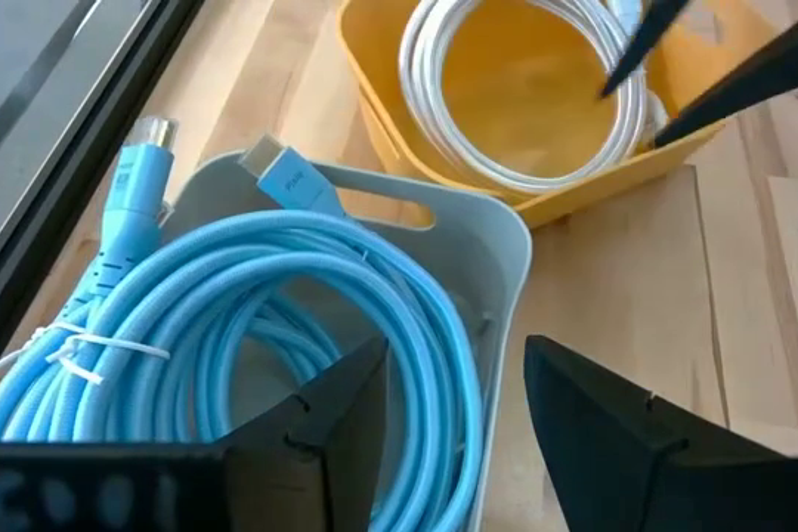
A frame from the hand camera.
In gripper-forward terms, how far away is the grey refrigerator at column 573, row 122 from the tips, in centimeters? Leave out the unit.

Not found

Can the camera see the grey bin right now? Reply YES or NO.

YES

